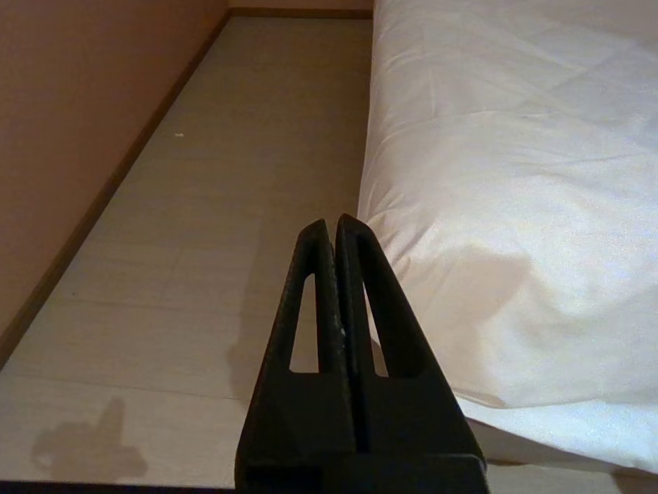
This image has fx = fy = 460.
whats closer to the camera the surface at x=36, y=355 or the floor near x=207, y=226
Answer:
surface at x=36, y=355
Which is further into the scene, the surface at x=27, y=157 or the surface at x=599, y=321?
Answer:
surface at x=27, y=157
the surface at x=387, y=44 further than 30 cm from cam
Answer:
Yes
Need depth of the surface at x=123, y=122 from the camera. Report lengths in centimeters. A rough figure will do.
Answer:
130
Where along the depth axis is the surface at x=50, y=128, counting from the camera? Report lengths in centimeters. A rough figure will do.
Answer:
98
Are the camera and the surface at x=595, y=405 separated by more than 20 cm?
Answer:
Yes
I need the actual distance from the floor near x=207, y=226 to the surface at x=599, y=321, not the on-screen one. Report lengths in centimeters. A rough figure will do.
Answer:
93
